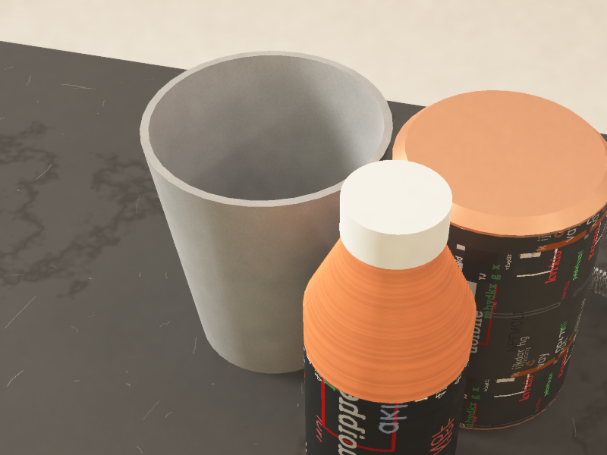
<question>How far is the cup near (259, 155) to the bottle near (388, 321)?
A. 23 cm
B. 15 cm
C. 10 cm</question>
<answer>B</answer>
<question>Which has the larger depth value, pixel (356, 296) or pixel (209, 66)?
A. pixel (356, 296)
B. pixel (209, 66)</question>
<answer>B</answer>
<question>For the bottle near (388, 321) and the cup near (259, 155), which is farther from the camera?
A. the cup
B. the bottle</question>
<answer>A</answer>
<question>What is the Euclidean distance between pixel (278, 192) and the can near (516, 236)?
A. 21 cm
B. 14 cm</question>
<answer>B</answer>
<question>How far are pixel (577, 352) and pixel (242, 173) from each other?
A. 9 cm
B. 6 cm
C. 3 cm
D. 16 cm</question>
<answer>D</answer>
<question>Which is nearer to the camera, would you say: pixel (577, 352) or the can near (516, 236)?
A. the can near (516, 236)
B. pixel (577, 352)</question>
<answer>A</answer>
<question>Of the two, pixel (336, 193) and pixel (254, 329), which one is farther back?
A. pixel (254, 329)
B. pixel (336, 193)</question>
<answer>A</answer>
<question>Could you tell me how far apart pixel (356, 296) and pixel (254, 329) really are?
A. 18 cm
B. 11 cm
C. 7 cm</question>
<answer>B</answer>
